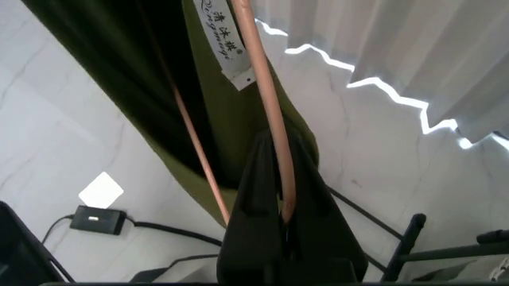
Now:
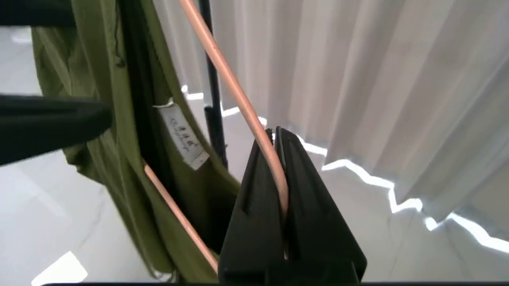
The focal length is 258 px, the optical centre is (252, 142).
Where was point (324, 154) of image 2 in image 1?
[351, 70]
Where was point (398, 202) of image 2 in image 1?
[430, 124]
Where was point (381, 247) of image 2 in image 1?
[406, 168]
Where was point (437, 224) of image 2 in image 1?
[472, 144]
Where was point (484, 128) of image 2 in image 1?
out of view
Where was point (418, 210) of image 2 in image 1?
[452, 130]
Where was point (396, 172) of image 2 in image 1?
[432, 91]
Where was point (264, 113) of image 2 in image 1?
[285, 25]
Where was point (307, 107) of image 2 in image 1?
[336, 15]
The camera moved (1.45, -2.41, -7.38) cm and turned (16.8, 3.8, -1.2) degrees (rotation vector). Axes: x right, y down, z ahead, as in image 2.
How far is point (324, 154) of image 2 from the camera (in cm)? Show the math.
Match in image 1: (351, 70)
Lens distortion: small
Without the rotation = (351, 70) rotated by (-16.8, -3.8, 1.2) degrees = (329, 150)
Shift in x = 329 - 324 = 5 px, too small to triangulate
Depth by eye: about 153.4 cm
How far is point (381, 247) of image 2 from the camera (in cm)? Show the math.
Match in image 1: (406, 168)
Lens distortion: small
Without the rotation = (406, 168) rotated by (-16.8, -3.8, 1.2) degrees = (393, 250)
Shift in x = 393 - 381 = 12 px
Pixels from centre = 393 - 252 = 141 px
Depth = (focal length * move right - pixels from centre * move ahead) / shift = (258 * 1.45 - 141 * (-7.38)) / 12 = (374.1 - (-1040.58)) / 12 = 1414.68 / 12 = 117.9 cm
